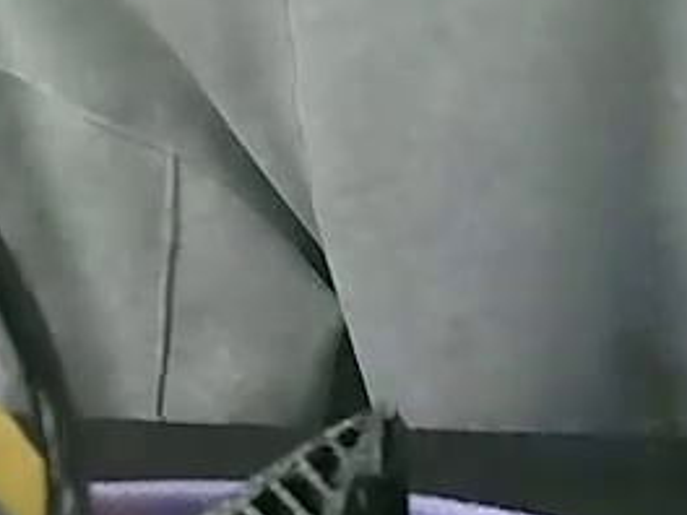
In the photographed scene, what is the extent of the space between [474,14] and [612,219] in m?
0.131

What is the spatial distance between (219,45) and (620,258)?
0.765ft

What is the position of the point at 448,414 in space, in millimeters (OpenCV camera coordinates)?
(57, 86, 645)

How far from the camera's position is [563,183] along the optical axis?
589 mm

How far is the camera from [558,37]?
0.557 m

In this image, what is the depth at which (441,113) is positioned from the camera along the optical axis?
1.907 ft

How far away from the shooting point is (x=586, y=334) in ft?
2.040

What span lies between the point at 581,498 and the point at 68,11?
365 mm

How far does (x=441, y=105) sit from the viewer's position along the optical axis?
22.81 inches

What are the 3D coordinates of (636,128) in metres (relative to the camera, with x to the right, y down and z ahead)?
(0.146, -0.065, 0.577)

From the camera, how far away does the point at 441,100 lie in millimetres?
578

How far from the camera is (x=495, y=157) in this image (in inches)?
22.99

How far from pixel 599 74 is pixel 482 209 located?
91 millimetres

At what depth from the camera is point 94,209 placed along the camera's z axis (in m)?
0.666

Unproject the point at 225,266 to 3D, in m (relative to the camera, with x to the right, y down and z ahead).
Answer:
(-0.064, 0.005, 0.660)

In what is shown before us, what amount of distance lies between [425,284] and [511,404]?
84mm

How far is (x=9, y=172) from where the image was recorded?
665mm

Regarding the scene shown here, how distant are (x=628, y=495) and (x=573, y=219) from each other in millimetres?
198
